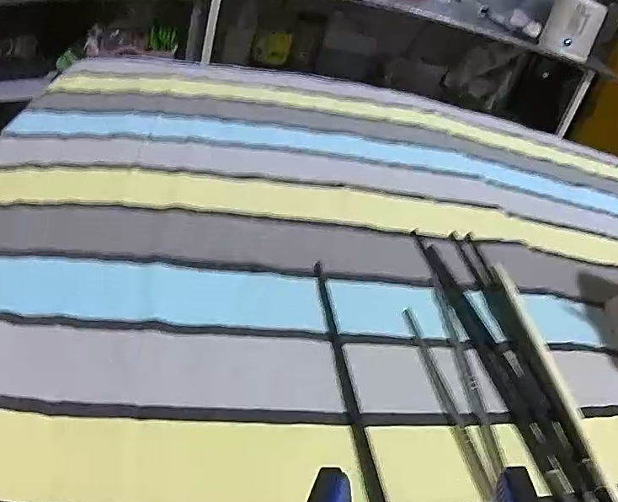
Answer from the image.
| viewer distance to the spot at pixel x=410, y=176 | 0.441 meters |
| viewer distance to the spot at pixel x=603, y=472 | 0.224 meters |
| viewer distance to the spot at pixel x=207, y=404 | 0.232 meters |
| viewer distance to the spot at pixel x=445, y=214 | 0.401 meters |
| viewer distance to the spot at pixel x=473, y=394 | 0.260 meters |
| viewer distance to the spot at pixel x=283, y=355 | 0.262 meters |
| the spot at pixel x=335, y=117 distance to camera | 0.513 meters |
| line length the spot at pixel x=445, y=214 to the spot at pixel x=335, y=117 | 0.175 meters |
